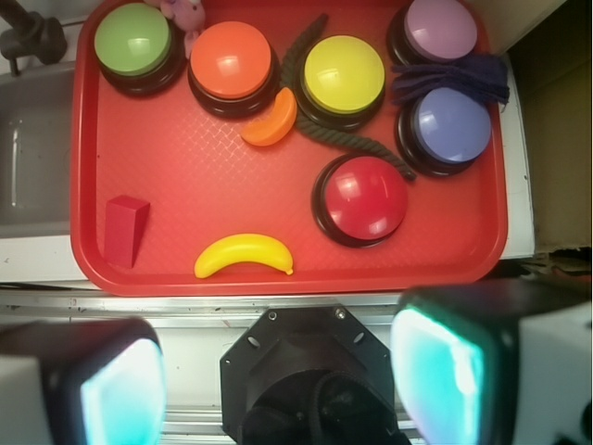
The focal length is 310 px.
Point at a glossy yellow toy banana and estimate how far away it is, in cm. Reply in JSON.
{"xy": [242, 255], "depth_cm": 26.9}
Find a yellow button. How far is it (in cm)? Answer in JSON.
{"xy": [344, 76], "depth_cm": 26.0}
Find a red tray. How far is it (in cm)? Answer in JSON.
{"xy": [184, 166], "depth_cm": 28.6}
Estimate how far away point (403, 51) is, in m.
0.28
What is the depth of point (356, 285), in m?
0.28
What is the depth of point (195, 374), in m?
0.28
